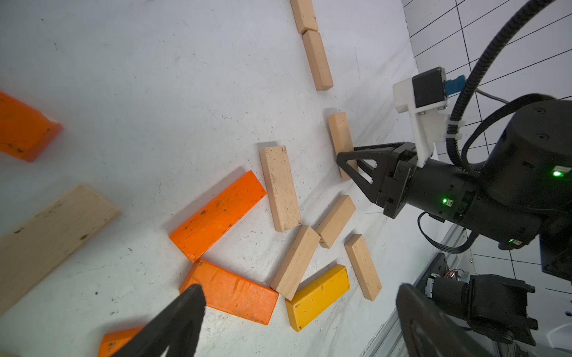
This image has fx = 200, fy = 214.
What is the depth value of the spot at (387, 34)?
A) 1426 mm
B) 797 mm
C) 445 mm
C
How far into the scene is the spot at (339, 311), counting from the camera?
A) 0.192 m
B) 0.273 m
B
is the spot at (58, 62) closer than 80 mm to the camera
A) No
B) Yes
A
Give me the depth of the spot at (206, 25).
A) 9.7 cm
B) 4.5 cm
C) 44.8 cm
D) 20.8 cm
D
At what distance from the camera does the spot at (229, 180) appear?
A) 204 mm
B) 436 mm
A
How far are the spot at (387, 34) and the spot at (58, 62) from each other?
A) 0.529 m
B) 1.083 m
A
